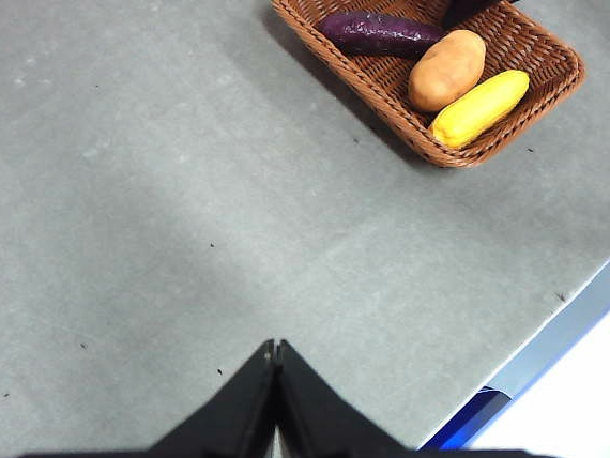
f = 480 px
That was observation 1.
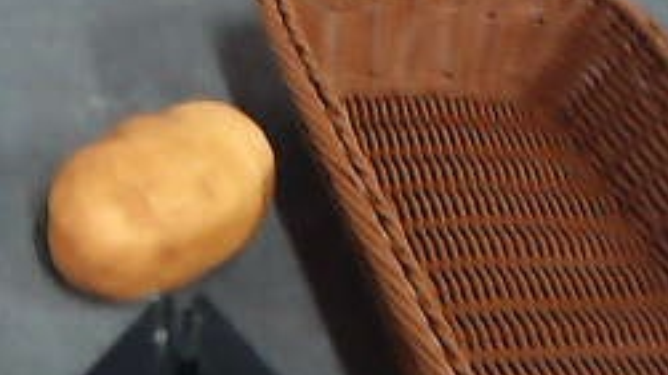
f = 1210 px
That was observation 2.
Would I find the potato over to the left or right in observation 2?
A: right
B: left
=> B
